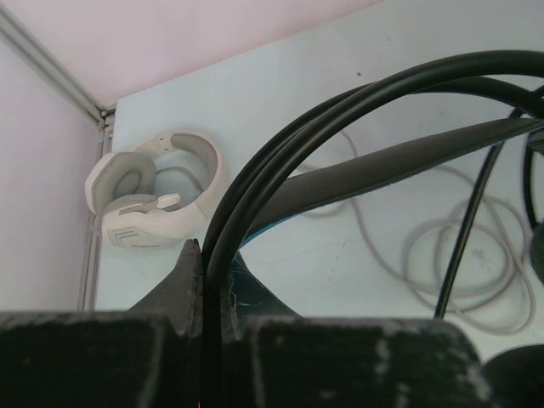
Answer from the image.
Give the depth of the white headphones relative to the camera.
0.471 m.
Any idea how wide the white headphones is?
0.186 m.
